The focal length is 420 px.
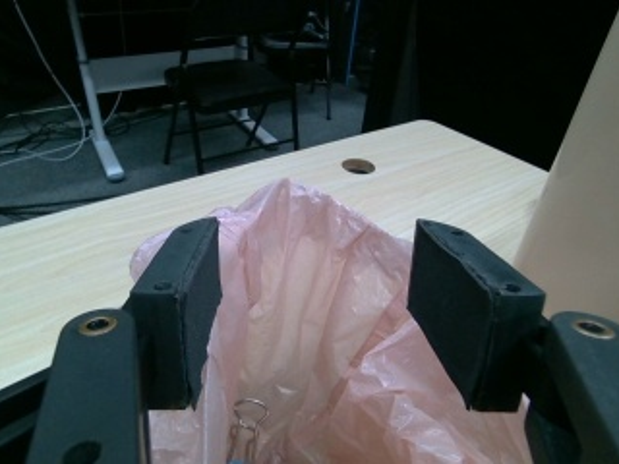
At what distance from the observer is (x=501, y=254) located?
48.8cm

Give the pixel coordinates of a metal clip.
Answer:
(246, 428)

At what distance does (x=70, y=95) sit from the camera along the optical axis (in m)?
1.941

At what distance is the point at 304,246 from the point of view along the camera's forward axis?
23.6 cm

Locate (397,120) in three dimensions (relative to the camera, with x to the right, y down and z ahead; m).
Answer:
(0.368, -0.469, 1.797)

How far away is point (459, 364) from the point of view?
3.39 inches

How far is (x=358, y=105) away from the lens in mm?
2563

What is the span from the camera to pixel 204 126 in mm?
2118

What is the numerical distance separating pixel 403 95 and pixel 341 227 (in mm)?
1641

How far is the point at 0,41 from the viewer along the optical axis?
1.706 metres

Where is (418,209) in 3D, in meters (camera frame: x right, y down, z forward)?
(0.139, -0.028, 0.549)

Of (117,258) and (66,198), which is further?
(66,198)

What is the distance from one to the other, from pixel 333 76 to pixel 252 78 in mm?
1136

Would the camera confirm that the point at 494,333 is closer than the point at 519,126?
Yes

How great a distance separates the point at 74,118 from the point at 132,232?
1.969m

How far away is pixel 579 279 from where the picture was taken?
19.5 cm

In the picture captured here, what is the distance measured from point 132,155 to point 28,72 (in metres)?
0.609

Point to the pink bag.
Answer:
(306, 319)

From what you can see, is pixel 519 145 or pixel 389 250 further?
pixel 519 145
